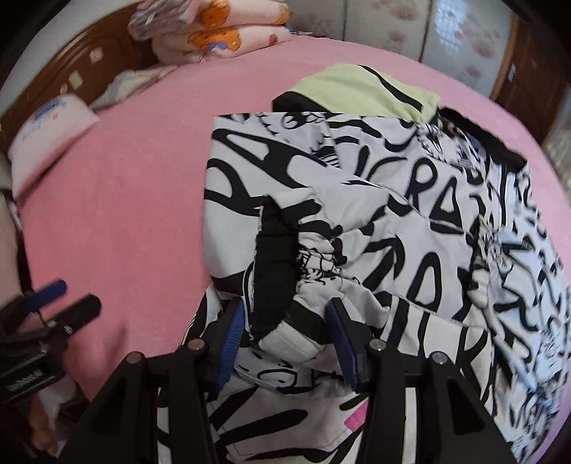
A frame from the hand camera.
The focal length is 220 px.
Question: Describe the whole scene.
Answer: A piece of white clothing printed with black lettering lies rumpled on a pink-covered bed, with more fabric around it. Dark gripper fingers reach in from the bottom of the view, and another dark gripper is visible at the left. Pillows and folded cloth with orange patterns sit toward the back.

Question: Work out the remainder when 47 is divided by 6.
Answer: The remainder is 5

Question: Range to the point at (274,264) (meters)? Round it. Answer in JSON.
Answer: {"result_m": 0.12}

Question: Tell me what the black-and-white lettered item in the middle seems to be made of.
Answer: Soft fabric

Question: How far does the camera sit from the spot at pixel (154,122) (meters)? Round it. Answer in JSON.
Answer: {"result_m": 0.36}

Question: Distance, the point at (274,264) to the pink bed sheet at (118,199) (meters)? Round it. Answer in JSON.
Answer: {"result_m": 0.28}

Question: distance the spot at pixel (154,122) and the spot at pixel (169,301)
Give it in meters. Round it. Answer in JSON.
Answer: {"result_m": 0.41}

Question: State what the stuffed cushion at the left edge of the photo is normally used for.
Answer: It is normally used for resting or supporting the head when lying down.

